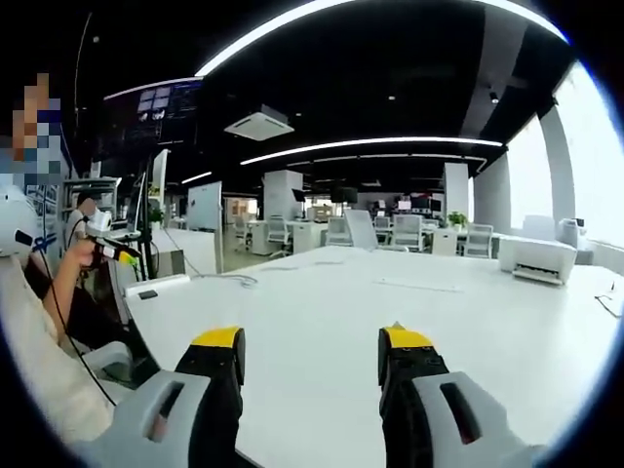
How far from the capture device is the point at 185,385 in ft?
0.16

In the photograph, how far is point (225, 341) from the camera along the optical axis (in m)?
0.09

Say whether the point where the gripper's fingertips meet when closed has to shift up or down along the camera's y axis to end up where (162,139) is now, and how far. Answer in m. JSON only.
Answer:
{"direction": "up", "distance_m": 0.487}

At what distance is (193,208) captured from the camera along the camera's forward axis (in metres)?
2.65

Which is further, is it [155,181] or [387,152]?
[387,152]

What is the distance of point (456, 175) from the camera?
4328 millimetres

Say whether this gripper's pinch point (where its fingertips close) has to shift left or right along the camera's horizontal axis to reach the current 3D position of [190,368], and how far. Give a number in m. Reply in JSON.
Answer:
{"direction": "left", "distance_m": 0.061}

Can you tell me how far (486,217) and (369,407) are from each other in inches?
231.91

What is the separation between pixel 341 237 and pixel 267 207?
2.31 m

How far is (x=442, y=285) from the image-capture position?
543 mm

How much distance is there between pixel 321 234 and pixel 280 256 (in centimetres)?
99.4

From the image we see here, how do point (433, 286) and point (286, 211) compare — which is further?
point (286, 211)

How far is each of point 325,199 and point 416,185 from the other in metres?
2.59

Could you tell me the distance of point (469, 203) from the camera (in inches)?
166.98

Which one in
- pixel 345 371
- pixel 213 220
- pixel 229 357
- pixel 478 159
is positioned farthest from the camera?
pixel 478 159

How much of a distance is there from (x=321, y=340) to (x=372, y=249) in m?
0.99

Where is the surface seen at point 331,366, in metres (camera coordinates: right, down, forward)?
(0.027, 0.180, 0.245)

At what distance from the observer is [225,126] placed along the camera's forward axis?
296.4 cm

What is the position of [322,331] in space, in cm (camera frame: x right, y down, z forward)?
(1.9, 16.8, 34.1)

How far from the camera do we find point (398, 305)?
0.43m

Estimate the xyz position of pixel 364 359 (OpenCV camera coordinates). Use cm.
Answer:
(7.7, 17.9, 25.6)

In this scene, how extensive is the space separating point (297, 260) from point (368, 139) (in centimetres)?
382.5

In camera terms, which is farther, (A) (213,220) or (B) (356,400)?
(A) (213,220)

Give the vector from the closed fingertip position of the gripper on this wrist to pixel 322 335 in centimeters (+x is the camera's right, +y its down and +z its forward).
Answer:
(0.7, 11.5, 19.7)

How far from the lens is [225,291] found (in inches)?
19.98

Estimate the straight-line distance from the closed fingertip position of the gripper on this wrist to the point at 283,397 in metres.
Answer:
0.15

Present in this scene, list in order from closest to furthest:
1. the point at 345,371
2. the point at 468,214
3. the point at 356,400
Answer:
the point at 356,400
the point at 345,371
the point at 468,214
